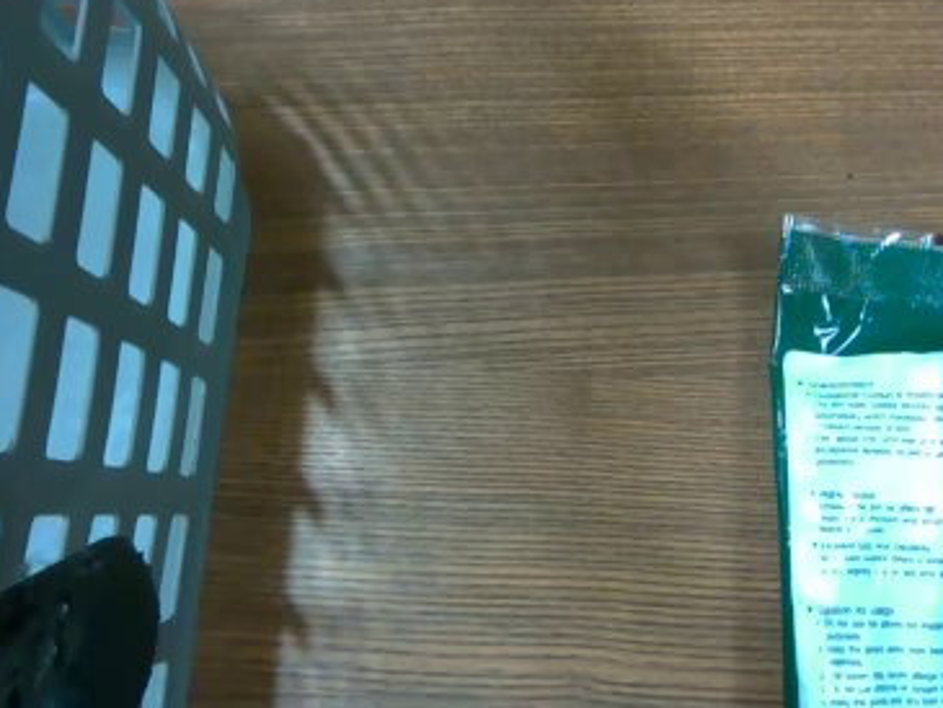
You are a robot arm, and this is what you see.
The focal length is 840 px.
Along the tool's pointing axis, how far past the tip is the dark grid-walled basket located at (9, 197) in centimetres? 6
Which way is the dark grid-walled basket located at (9, 197) from the fingertips, left or right, and how far in centimetres? Use signs: + is right. -10
Up or down, in the image from the gripper's camera, to point the fingers at the dark grid-walled basket located at (9, 197)? up
